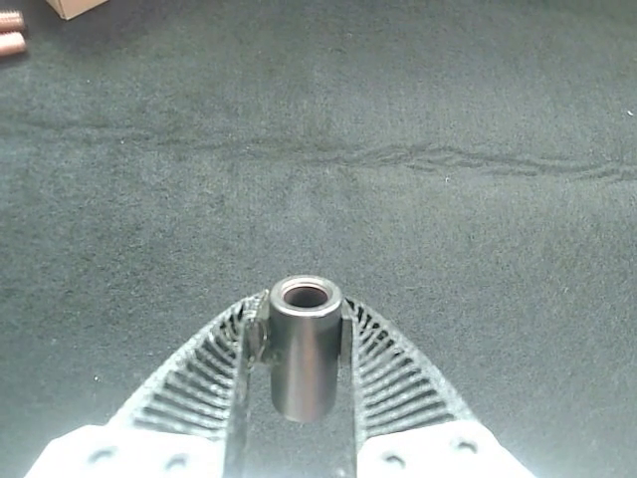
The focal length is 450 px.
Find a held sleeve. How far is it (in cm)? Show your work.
Position in the image: (304, 368)
Endpoints: (294, 420), (309, 275)
Size in the image = √((309 − 294)² + (420 − 275)²) = 146 px
True size ≈ 4.3 cm
Distance = focal length × true size ÷ size in the image = 450 × 4.3 ÷ 146 = 13.3 cm
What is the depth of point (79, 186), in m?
0.214
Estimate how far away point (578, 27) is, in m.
0.366
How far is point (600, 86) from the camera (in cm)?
34.9
